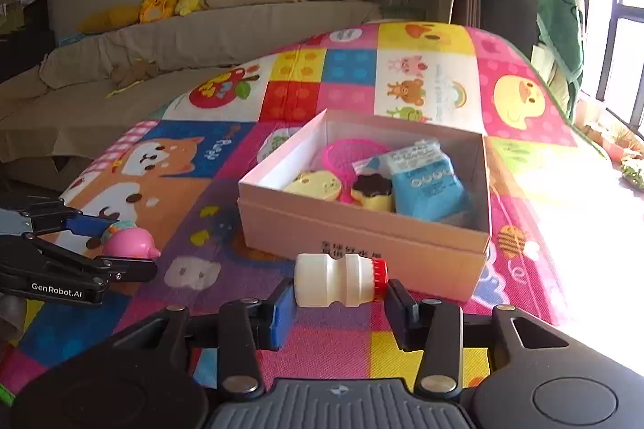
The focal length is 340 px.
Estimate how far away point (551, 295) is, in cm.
24.6
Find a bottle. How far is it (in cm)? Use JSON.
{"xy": [340, 280], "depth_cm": 11.9}
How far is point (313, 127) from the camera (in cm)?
38.3
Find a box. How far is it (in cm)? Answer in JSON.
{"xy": [362, 225], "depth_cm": 23.9}
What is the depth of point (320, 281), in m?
0.117
